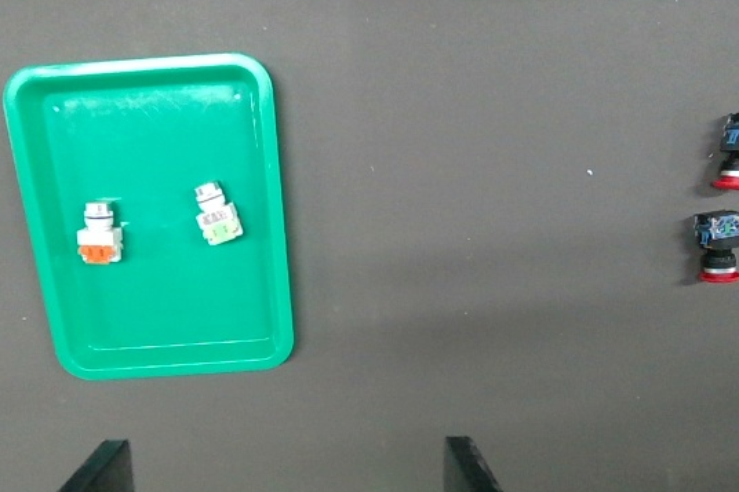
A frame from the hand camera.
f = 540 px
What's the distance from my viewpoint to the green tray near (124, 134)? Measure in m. 0.555 metres.
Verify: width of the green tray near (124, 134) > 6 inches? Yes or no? Yes.
